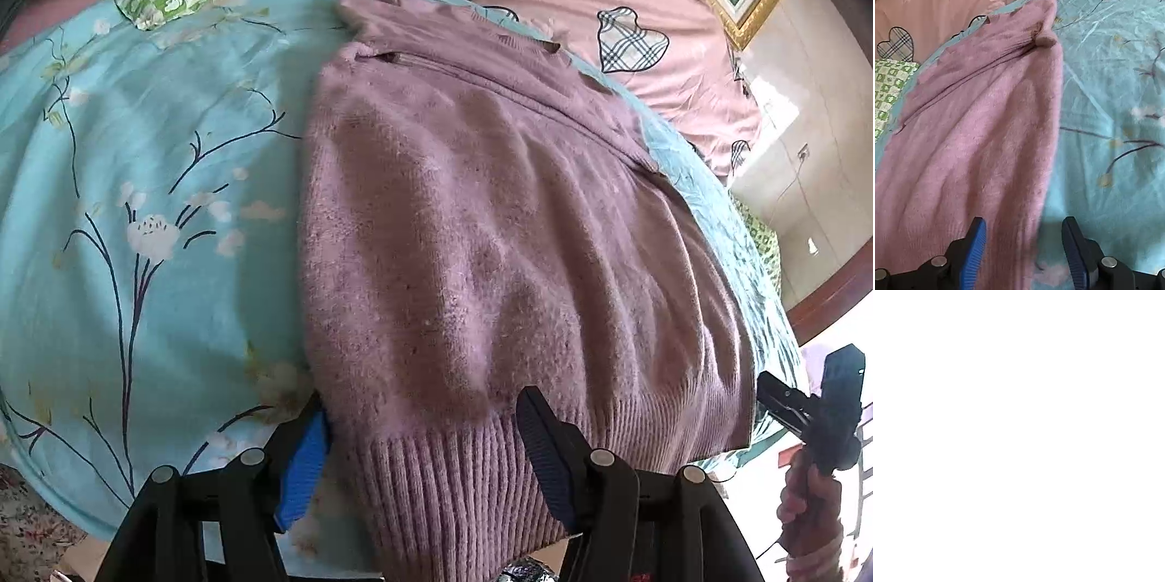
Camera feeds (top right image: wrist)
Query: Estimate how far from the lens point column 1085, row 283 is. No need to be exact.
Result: 6 cm
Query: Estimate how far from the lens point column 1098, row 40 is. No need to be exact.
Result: 22 cm
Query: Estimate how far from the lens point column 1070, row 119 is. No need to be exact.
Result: 16 cm
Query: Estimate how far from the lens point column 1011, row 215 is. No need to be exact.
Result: 13 cm
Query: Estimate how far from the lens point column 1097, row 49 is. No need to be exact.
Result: 21 cm
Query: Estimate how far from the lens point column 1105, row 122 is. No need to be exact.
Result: 14 cm
